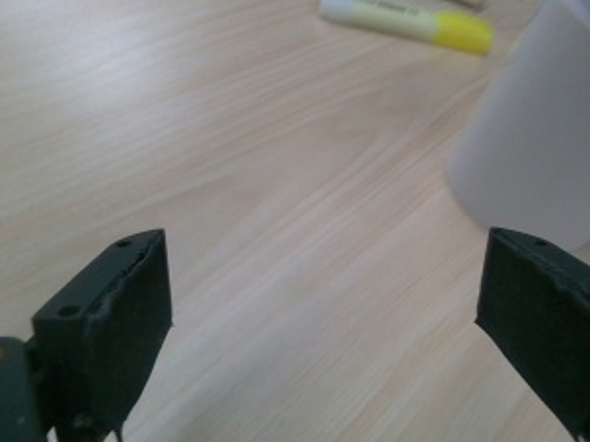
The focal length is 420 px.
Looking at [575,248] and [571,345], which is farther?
[575,248]

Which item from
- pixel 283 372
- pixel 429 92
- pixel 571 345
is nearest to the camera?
pixel 571 345

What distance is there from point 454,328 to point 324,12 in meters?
0.226

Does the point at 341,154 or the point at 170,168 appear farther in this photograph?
the point at 341,154

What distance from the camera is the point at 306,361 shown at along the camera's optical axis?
16.0 centimetres

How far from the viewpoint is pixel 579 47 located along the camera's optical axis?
145 mm

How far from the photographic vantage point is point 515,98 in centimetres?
17.6

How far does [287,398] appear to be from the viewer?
0.151m

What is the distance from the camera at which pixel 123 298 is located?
75mm

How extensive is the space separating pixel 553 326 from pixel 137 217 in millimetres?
160

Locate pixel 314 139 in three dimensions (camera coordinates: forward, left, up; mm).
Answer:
(229, -10, 44)

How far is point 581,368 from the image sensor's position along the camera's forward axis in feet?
0.224

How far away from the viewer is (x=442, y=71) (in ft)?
0.940

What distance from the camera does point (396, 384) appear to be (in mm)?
160

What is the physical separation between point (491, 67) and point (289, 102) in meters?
0.156

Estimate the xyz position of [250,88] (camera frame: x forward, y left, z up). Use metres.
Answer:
(0.245, 0.026, 0.077)

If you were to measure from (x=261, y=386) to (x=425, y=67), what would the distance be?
0.764ft
